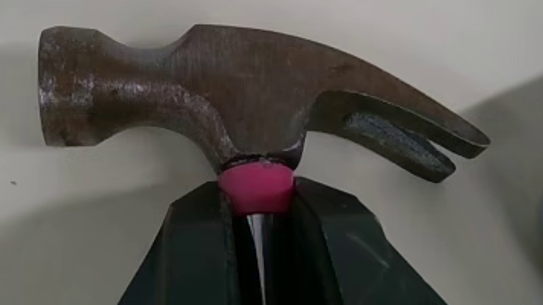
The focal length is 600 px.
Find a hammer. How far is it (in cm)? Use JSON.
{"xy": [232, 84], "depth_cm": 10.0}
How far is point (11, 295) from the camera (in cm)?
10.1
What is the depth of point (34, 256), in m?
0.104
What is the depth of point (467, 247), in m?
0.108
